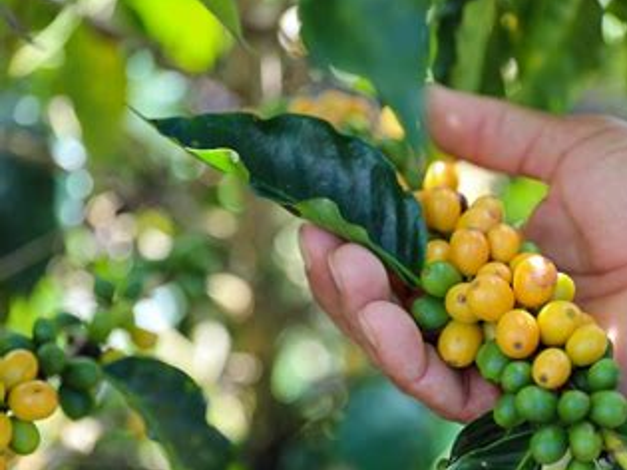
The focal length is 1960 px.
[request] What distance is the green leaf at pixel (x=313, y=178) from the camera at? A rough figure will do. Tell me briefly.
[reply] I'd estimate 63 centimetres.
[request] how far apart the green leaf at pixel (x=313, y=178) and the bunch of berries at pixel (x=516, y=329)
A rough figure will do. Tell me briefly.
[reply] It's about 8 centimetres.
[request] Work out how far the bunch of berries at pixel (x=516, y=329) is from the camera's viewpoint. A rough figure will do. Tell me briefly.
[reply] Looks like 62 centimetres.
